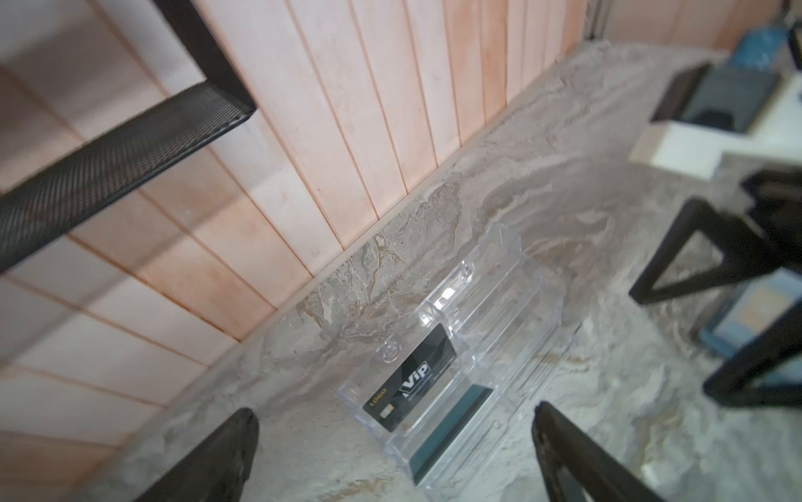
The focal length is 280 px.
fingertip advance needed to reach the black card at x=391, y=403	9.2 cm.
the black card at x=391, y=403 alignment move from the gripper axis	0.1 cm to the right and 11.0 cm down.
